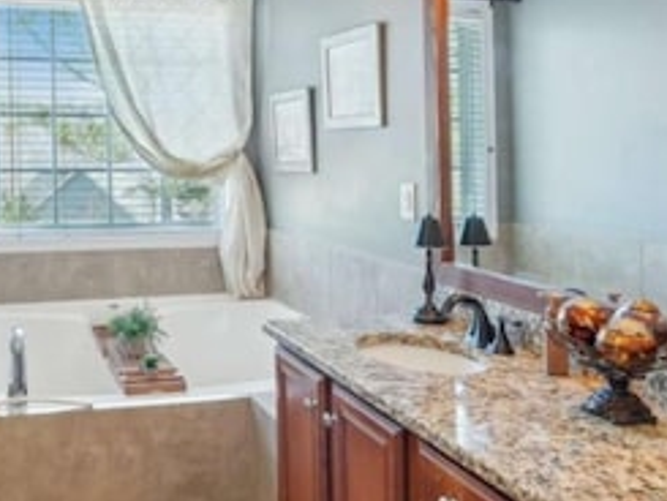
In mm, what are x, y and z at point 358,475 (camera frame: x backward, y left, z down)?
(-1925, -31, 524)

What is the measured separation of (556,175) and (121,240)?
7.38 ft

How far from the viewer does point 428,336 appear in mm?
2312

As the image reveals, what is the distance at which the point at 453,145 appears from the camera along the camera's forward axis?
2.47m

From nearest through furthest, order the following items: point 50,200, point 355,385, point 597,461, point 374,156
point 597,461 → point 355,385 → point 374,156 → point 50,200

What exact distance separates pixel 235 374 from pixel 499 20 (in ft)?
7.05

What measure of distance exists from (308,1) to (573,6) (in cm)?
148

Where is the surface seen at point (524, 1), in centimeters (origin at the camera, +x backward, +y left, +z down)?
(-217, -50, -70)

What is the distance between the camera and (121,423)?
258 centimetres

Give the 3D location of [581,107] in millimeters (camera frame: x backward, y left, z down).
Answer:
(-2019, -581, -369)

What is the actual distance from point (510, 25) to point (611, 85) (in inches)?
15.7

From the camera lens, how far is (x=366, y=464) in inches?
74.1

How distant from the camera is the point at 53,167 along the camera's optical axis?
349 cm

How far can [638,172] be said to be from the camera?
6.26 ft

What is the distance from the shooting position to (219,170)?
371 cm

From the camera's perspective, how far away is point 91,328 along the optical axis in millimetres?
3401

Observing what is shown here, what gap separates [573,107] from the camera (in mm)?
2040

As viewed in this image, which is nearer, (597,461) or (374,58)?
(597,461)

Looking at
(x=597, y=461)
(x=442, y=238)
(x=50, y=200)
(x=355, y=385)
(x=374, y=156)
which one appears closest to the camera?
(x=597, y=461)

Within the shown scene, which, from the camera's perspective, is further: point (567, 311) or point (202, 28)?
point (202, 28)

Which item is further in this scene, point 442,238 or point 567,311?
point 442,238

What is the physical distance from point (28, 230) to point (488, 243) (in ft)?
7.27

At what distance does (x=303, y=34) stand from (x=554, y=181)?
62.6 inches
